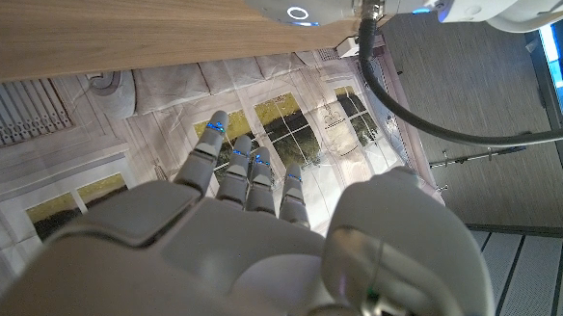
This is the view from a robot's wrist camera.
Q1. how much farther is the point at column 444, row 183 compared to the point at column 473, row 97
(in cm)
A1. 30.8 centimetres

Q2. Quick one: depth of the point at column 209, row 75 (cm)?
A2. 64.6 centimetres

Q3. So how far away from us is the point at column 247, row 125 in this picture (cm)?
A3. 67.1 centimetres

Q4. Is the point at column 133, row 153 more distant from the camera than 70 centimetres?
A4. No

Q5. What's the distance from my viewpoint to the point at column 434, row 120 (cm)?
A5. 183.0 centimetres

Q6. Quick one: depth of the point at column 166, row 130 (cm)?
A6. 57.8 centimetres

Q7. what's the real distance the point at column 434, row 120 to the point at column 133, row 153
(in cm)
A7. 215.7 centimetres

